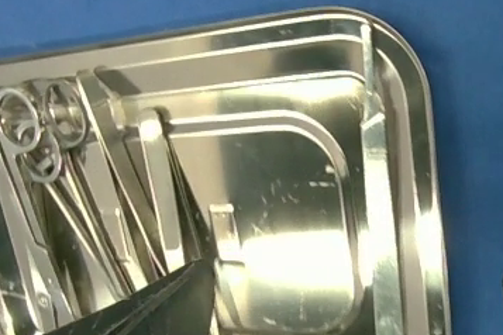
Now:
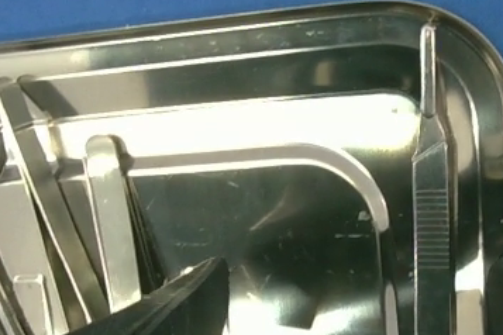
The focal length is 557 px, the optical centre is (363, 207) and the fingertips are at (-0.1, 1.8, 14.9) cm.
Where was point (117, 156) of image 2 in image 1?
[161, 125]
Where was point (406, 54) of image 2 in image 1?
[352, 45]
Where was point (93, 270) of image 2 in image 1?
[149, 206]
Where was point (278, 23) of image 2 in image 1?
[260, 26]
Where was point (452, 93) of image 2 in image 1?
[387, 75]
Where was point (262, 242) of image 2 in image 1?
[260, 189]
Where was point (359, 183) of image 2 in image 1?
[325, 144]
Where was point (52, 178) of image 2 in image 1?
[120, 140]
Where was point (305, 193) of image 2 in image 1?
[287, 152]
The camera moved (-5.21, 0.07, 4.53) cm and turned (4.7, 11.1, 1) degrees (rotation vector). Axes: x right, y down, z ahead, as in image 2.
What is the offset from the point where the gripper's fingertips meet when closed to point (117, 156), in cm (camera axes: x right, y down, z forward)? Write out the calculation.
Same point in image 1: (161, 125)
Lens distortion: small
With the camera's turn undone = (161, 125) rotated by (-4.7, -11.1, -1) degrees = (29, 171)
Parallax in x = 29 - 117 = -88 px
Pixels from centre = 29 - 363 = -334 px
Depth = (focal length × move right - pixels from centre × move ahead) / parallax = (557 × (-5.21) - (-334) × 4.53) / (-88) = (-2901.97 - (-1513.02)) / (-88) = -1388.95 / (-88) = 15.8 cm
Right of the camera = (x - centre x) × depth / focal length = (117 - 363) × 15.8 / 557 = -7.0 cm
Down from the camera = (y - centre y) × depth / focal length = (156 - 207) × 15.8 / 557 = -1.4 cm
Offset = (right, down, depth) - fingertips = (-7.0, -1.4, 15.8) - (-0.1, 1.8, 14.9) = (-6.9, -3.2, 0.9) cm
Between the fingers? no
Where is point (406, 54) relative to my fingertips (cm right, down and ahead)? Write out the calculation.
Same point in image 1: (352, 45)
Lens distortion: small
With the camera's turn undone = (352, 45) rotated by (-4.7, -11.1, -1) degrees = (241, 92)
Parallax in x = 241 - 406 = -165 px
Pixels from centre = 241 - 363 = -122 px
Depth = (focal length × move right - pixels from centre × move ahead) / parallax = (557 × (-5.21) - (-122) × 4.53) / (-165) = (-2901.97 - (-552.66)) / (-165) = -2349.31 / (-165) = 14.2 cm
Right of the camera = (x - centre x) × depth / focal length = (406 - 363) × 14.2 / 557 = 1.1 cm
Down from the camera = (y - centre y) × depth / focal length = (54 - 207) × 14.2 / 557 = -3.9 cm
Offset = (right, down, depth) - fingertips = (1.1, -3.9, 14.2) - (-0.1, 1.8, 14.9) = (1.2, -5.7, -0.7) cm
Between the fingers? no
